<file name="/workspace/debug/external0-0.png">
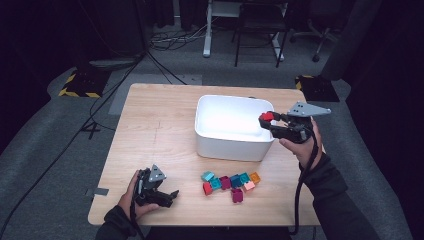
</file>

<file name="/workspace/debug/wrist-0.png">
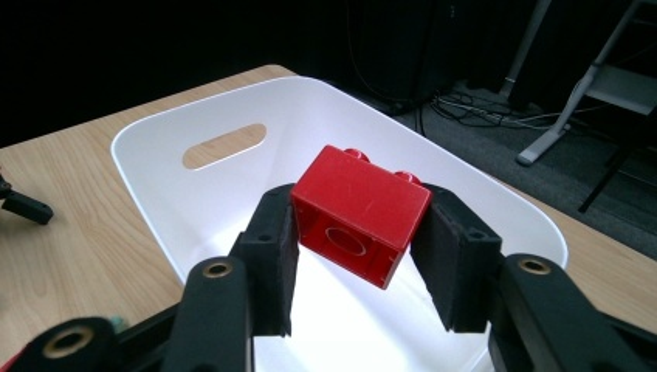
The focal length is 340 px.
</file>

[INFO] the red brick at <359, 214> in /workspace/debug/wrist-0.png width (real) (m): 0.03
